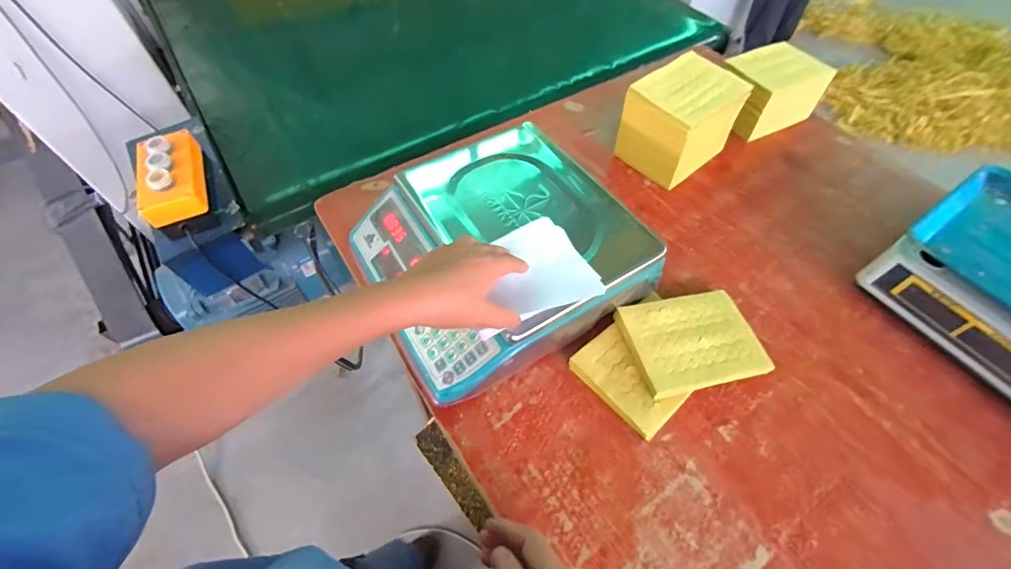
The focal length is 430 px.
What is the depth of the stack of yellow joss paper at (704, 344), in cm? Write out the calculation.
Edge pixels: (616, 310), (774, 367)
True size ≈ 21.2 cm
Apparent size = √((774 − 616)² + (367 − 310)²) = 168 px
Distance from the camera = focal length × true size ÷ apparent size = 430 × 21.2 ÷ 168 = 54.3 cm
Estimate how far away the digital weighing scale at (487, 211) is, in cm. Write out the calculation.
Edge pixels: (416, 375), (662, 239)
True size ≈ 37.2 cm
Apparent size = √((662 − 416)² + (375 − 239)²) = 281 px
Distance from the camera = focal length × true size ÷ apparent size = 430 × 37.2 ÷ 281 = 56.9 cm
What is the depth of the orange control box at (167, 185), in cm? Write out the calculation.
Edge pixels: (171, 132), (171, 224)
True size ≈ 13.6 cm
Apparent size = 224 − 132 = 92 px
Distance from the camera = focal length × true size ÷ apparent size = 430 × 13.6 ÷ 92 = 63.6 cm
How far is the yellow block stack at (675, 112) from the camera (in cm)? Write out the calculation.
Edge pixels: (707, 58), (645, 176)
True size ≈ 22.1 cm
Apparent size = √((707 − 645)² + (176 − 58)²) = 133 px
Distance from the camera = focal length × true size ÷ apparent size = 430 × 22.1 ÷ 133 = 71.5 cm
